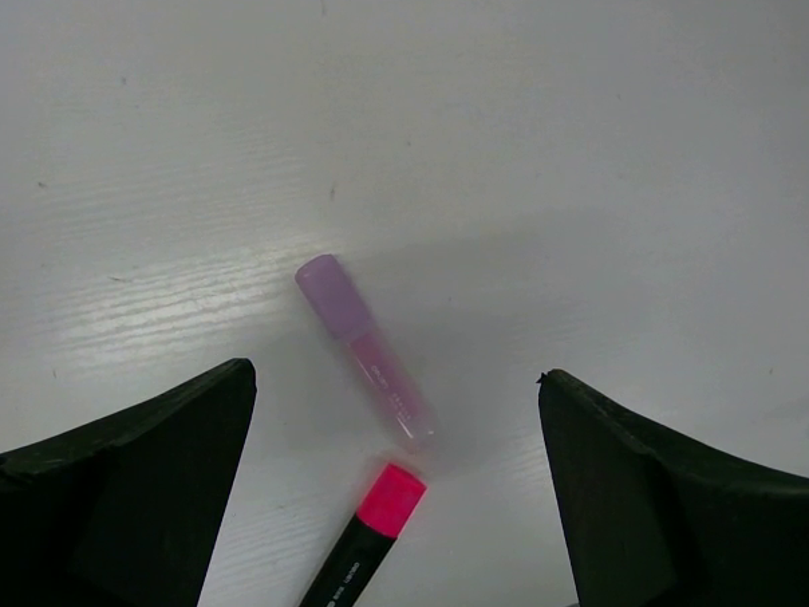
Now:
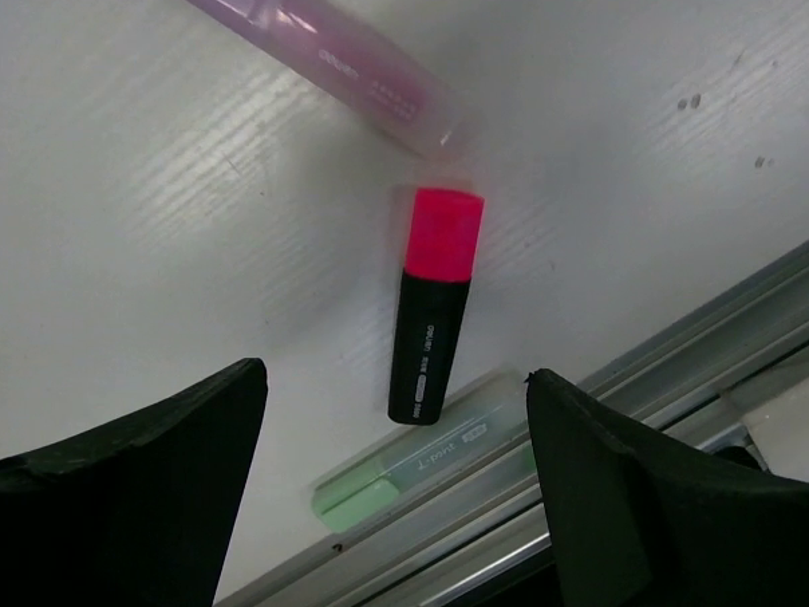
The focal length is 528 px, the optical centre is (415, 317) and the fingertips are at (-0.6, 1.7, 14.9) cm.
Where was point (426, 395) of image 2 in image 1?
out of view
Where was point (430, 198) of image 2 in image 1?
[392, 472]
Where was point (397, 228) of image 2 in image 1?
[358, 485]
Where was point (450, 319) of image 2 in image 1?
[371, 563]
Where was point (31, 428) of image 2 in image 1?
out of view
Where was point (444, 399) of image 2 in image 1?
out of view
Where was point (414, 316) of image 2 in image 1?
[346, 552]
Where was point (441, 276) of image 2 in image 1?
[378, 528]
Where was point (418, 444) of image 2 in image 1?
out of view
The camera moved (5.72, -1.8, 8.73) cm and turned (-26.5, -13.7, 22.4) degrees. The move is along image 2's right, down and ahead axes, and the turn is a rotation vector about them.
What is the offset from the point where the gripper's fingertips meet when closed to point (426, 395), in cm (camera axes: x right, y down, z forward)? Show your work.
In image 1: out of view, so can't triangulate
Estimated depth ≈ 22.8 cm
Right of the camera = (x - centre x) * depth / focal length = (426 - 415) * 22.8 / 528 = 0.5 cm
Down from the camera = (y - centre y) * depth / focal length = (395 - 317) * 22.8 / 528 = 3.4 cm
From the fingertips = (right, down, depth) - fingertips = (0.5, 3.4, 22.8) - (-0.6, 1.7, 14.9) = (1.1, 1.7, 7.9) cm
Would the fingertips close on that exact spot? no
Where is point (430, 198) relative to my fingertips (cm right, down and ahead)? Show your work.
In image 1: (392, 472)
Lens distortion: small
With the camera's turn undone = (392, 472) rotated by (26.5, 13.7, -22.4) degrees = (531, 200)
Disparity in x = 531 - 430 = 101 px
Pixels from centre = 531 - 415 = 116 px
Depth = (focal length * move right - pixels from centre * move ahead) / disparity = (528 * 5.72 - 116 * 8.73) / 101 = (3020.16 - 1012.68) / 101 = 2007.48 / 101 = 19.9 cm
Right of the camera = (x - centre x) * depth / focal length = (430 - 415) * 19.9 / 528 = 0.6 cm
Down from the camera = (y - centre y) * depth / focal length = (198 - 317) * 19.9 / 528 = -4.5 cm
From the fingertips = (right, down, depth) - fingertips = (0.6, -4.5, 19.9) - (-0.6, 1.7, 14.9) = (1.2, -6.2, 5.0) cm
Would the fingertips close on that exact spot? no
